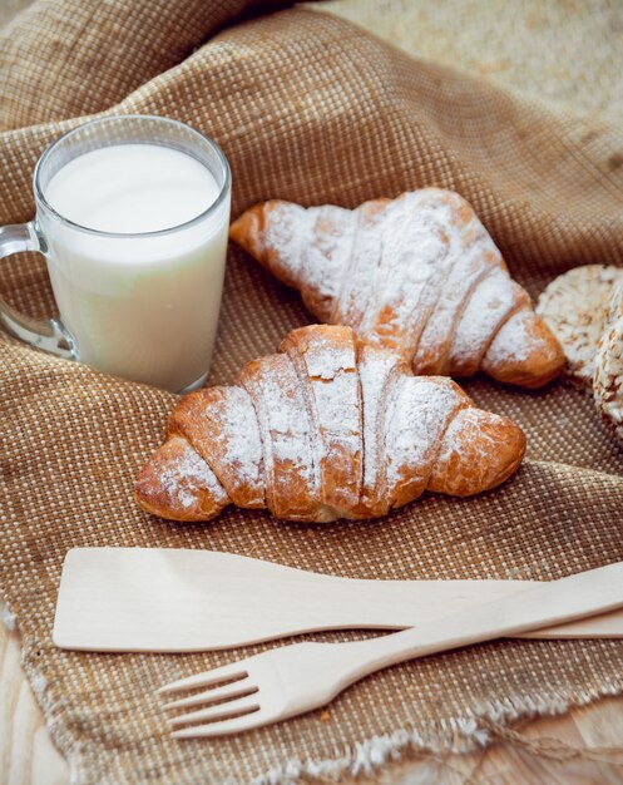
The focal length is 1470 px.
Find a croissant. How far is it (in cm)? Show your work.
Pixel: (326, 438)
Endpoints: (149, 460), (510, 423)
Size in pixels = sqrt((510 - 149)^2 + (460 - 423)^2) = 363 px
Physical size ≈ 14.2 cm
Depth = focal length * physical size / size in pixels = 1470 * 14.2 / 363 = 57.5 cm
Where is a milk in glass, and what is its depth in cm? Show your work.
Pixel: (138, 261)
Endpoints: (120, 146), (161, 386)
Size in pixels = sqrt((161 - 120)^2 + (386 - 146)^2) = 243 px
Physical size ≈ 9.9 cm
Depth = focal length * physical size / size in pixels = 1470 * 9.9 / 243 = 59.9 cm
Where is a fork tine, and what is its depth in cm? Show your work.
Pixel: (223, 726)
Endpoints: (172, 736), (270, 717)
Size in pixels = sqrt((270 - 172)^2 + (736 - 717)^2) = 100 px
Physical size ≈ 3.5 cm
Depth = focal length * physical size / size in pixels = 1470 * 3.5 / 100 = 51.5 cm
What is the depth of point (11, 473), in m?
0.57
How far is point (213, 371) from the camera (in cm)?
65.9
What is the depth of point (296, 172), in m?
0.68
